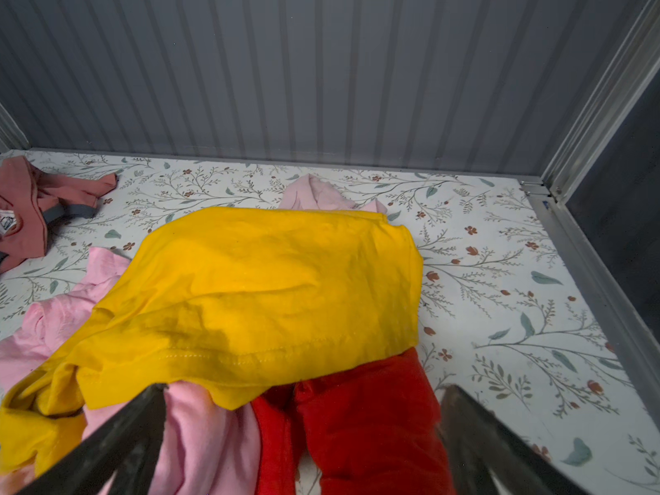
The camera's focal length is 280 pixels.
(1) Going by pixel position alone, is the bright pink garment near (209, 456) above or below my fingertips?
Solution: below
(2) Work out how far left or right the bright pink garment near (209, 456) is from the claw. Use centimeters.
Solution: 5.2 cm left
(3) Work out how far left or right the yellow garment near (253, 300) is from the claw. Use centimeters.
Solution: 3.4 cm left
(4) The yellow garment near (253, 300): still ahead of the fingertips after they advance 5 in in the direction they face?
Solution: no
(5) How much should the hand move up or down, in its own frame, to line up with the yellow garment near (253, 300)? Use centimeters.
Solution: 3.9 cm down
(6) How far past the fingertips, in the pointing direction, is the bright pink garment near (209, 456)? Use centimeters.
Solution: 2.7 cm
